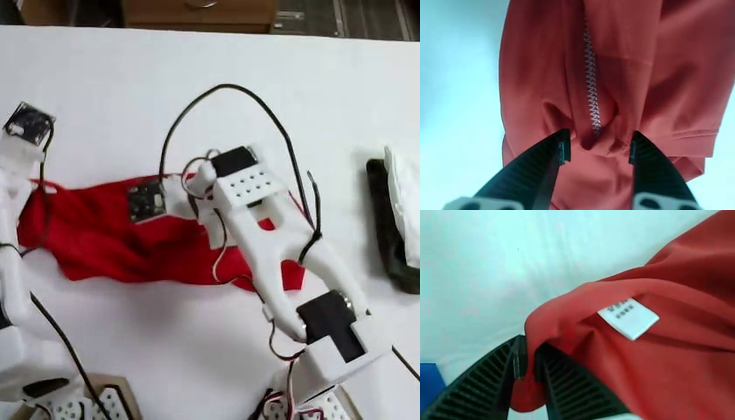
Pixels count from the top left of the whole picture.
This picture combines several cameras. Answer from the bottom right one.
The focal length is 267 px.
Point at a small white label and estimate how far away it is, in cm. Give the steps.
Position in the image: (627, 318)
Opposite edges: (617, 330), (638, 302)
Apparent size = √((638 - 617)² + (330 - 302)²) = 35 px
Actual size ≈ 1.8 cm
Depth = focal length · actual size / apparent size = 267 · 1.8 / 35 = 13.7 cm
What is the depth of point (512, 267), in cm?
16.7
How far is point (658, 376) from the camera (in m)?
0.14
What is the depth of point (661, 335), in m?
0.14
